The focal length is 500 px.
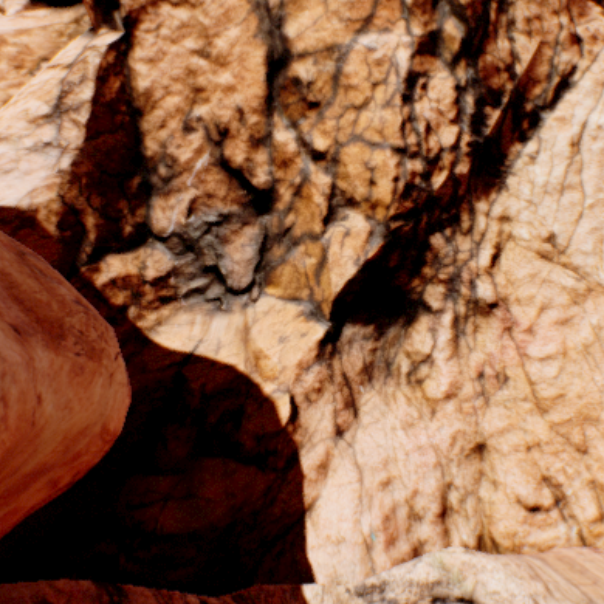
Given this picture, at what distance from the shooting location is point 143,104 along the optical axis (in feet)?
55.4

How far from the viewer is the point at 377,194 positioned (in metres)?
14.7

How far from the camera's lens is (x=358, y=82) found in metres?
14.5

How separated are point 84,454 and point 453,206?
1221 cm

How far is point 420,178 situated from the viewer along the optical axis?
14.5 m

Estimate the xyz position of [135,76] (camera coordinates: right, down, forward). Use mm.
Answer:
(-5748, -7849, 16686)

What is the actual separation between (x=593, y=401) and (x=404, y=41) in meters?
12.5

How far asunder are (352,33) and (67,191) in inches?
394

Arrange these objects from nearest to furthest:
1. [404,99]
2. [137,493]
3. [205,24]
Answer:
[137,493]
[404,99]
[205,24]

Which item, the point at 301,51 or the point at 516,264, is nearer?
the point at 301,51

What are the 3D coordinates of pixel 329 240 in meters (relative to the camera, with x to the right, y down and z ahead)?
(0.87, -1.97, 15.40)

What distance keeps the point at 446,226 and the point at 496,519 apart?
8.67 meters

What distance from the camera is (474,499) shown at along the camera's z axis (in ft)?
48.4

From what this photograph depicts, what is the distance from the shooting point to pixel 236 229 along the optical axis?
17150 millimetres

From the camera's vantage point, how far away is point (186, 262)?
1782 cm

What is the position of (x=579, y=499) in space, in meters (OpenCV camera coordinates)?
(8.11, 5.67, 14.78)

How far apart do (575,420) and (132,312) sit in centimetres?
1418

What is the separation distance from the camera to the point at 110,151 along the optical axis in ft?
53.8

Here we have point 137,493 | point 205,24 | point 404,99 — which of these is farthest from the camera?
point 205,24

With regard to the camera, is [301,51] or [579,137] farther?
[579,137]

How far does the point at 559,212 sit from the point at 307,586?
1366cm

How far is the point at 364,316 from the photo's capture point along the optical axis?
1625 cm

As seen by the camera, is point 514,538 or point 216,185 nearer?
point 514,538
